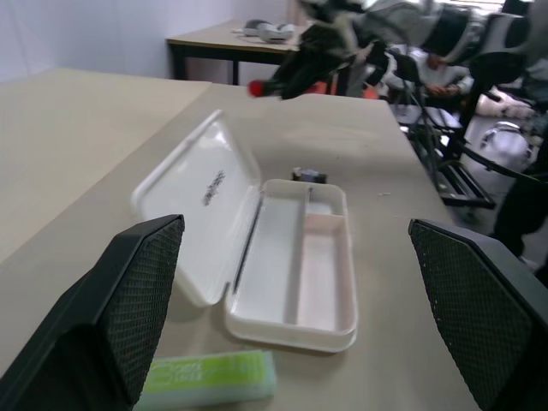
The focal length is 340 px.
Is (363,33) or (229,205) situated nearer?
(229,205)

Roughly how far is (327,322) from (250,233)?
10.9cm

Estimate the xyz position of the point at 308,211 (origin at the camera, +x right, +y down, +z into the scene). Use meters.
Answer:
(0.036, 0.005, 0.335)

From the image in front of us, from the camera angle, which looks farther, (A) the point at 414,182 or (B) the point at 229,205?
(A) the point at 414,182

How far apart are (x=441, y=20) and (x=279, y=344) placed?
40.2cm

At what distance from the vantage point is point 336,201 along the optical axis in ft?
1.144

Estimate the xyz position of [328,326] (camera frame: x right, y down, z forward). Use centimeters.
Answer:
(3.7, 7.9, 22.0)

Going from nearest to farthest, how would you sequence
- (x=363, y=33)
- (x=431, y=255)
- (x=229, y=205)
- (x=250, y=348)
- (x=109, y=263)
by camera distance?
(x=109, y=263) → (x=431, y=255) → (x=250, y=348) → (x=229, y=205) → (x=363, y=33)

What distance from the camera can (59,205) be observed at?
0.339m

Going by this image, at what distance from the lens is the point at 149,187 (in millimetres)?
195

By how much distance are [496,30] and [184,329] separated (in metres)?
0.457

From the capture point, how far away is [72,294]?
6.2 cm

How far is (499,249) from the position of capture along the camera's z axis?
0.241 ft

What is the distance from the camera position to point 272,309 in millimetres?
228

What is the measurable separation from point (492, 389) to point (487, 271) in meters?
0.023

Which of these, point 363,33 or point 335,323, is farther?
point 363,33

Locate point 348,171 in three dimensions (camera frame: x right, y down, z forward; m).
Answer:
(0.094, -0.043, 0.420)

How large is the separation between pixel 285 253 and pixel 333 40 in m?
0.239

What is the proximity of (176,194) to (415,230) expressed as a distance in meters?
0.161

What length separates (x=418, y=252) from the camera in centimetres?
10.1

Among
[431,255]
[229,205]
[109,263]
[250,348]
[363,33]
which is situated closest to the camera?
[109,263]

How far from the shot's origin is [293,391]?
0.598 ft

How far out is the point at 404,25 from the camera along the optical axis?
1.252 feet
